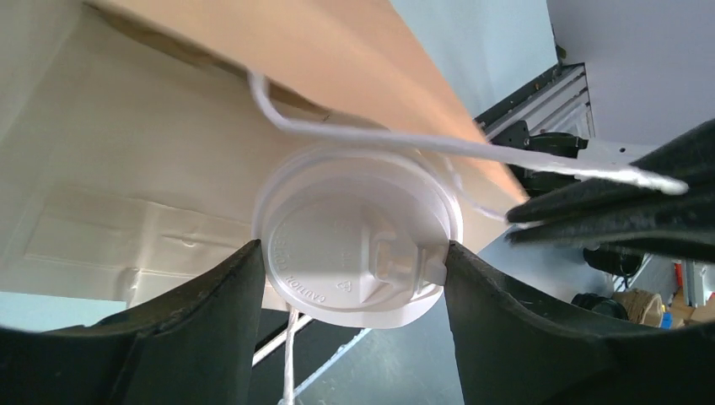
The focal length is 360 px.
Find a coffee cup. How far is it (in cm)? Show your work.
Location: (337, 212)
Edges: (252, 230), (448, 242)
Apparent size = sqrt((448 - 252)^2 + (242 - 230)^2) = 196 px
Real size: about 7.8 cm
Depth = focal length * real size / apparent size = 360 * 7.8 / 196 = 14.3 cm
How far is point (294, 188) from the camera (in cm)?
13.6
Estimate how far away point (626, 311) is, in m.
0.782
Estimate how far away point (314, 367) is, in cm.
42.9
